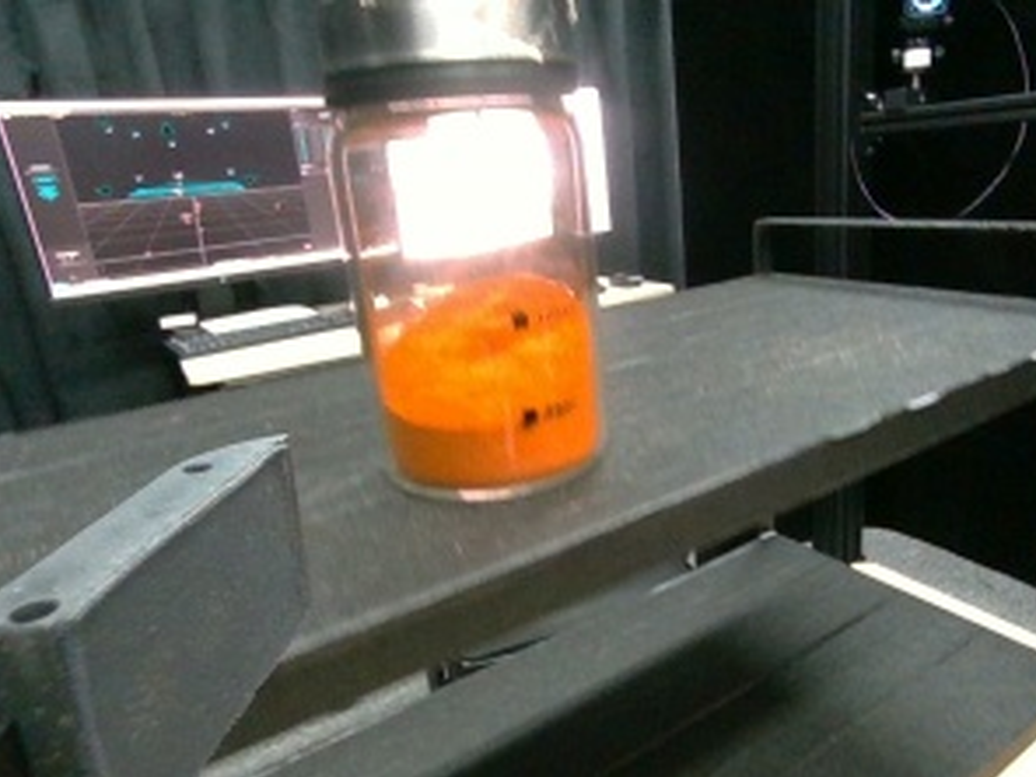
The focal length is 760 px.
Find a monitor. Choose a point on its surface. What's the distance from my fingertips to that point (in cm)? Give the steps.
Where the fingertips would meet: at (660, 471), depth ≈ 11.4 cm
Monitor: at (176, 187), depth ≈ 179.0 cm
Forward = object depth − fingertip depth = 179.0 − 11.4 = 167.6 cm
Right of the fingertips ≈ -100.2 cm
Down from the fingertips ≈ -56.3 cm
Distance = √(forward² + right² + down²) = √(167.6² + (-100.2)² + (-56.3)²) = 203.2 cm
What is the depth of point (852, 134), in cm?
133.6
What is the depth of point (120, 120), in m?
1.71
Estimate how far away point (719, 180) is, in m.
1.62
